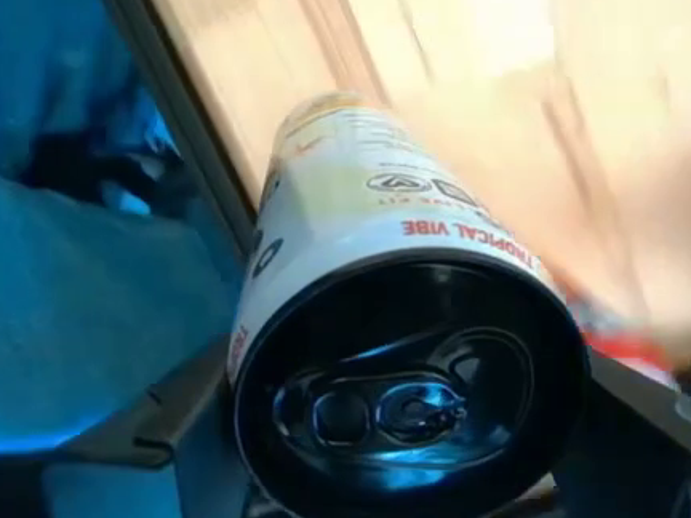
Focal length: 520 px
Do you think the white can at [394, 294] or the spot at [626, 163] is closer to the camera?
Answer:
the white can at [394, 294]
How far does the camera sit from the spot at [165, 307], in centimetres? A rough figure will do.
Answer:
~45 centimetres
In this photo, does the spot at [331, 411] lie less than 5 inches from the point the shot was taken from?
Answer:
yes
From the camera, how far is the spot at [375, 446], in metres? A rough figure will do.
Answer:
~0.08 metres
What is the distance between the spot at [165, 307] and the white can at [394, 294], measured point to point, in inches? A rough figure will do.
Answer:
~16 inches
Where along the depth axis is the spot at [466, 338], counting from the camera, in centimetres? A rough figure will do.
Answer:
~8 centimetres
